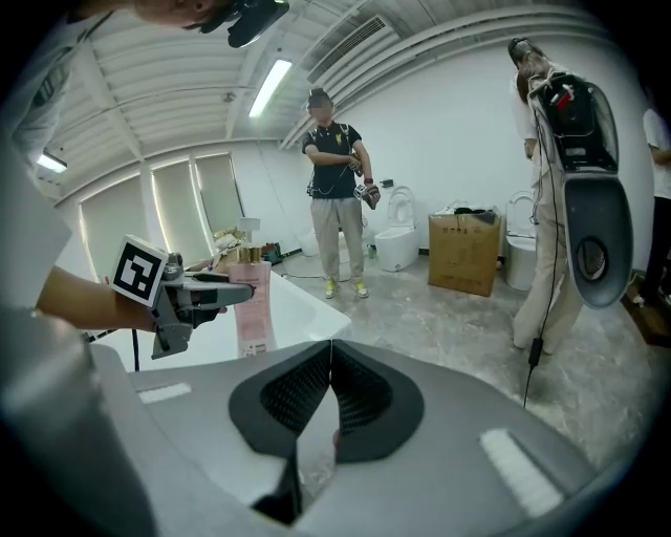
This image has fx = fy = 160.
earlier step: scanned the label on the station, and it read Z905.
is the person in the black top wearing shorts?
no, long light-coloured pants
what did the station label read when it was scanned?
Z905
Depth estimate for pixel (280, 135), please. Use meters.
2.49
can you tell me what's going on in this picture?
a gripper's-eye view of a white-walled room where people wearing gear stand around, with a pink bottle on a white surface and toilets by the wall.
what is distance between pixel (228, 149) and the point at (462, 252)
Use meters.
3.75
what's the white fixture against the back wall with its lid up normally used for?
going to the bathroom
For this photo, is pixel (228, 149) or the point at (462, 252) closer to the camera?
point at (462, 252)
